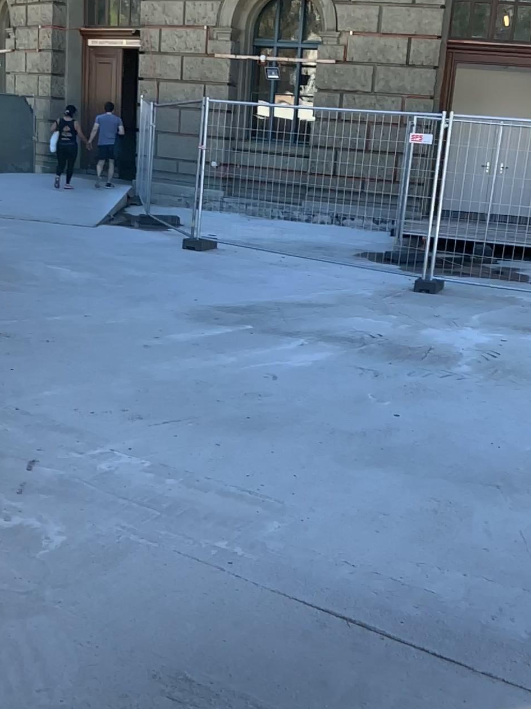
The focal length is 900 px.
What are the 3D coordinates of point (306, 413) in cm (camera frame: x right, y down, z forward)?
(22, 31, 478)

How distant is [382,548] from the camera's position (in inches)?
127

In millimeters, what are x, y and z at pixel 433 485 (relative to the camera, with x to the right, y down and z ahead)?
(728, 568, 3909)

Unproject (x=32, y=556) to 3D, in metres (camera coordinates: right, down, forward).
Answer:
(-0.75, 0.65, 2.94)

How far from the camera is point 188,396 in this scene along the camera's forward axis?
492 centimetres

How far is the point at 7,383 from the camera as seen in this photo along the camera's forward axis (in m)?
4.82

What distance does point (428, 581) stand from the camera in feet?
9.81

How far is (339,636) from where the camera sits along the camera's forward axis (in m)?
2.60

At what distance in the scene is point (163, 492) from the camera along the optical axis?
3.57m

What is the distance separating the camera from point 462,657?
255 centimetres

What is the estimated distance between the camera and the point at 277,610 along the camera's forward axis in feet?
8.90

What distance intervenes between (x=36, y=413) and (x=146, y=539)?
1.50 meters

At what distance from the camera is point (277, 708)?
2.25 m
